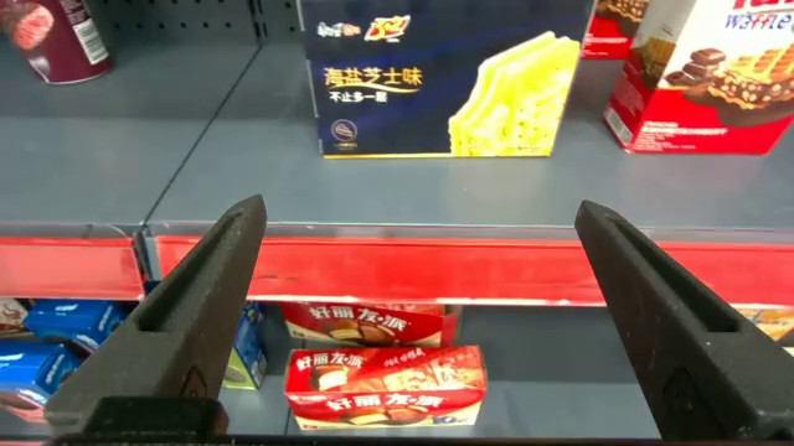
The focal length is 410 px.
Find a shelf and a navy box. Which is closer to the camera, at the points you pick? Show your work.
Shelf: at (186, 161), depth ≈ 29.1 cm
Navy box: at (442, 81), depth ≈ 25.2 cm
Comparison: 25.2 < 29.1
Closer to the camera: navy box
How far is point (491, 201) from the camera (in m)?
0.257
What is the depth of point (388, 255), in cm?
25.0
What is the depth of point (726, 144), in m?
0.282
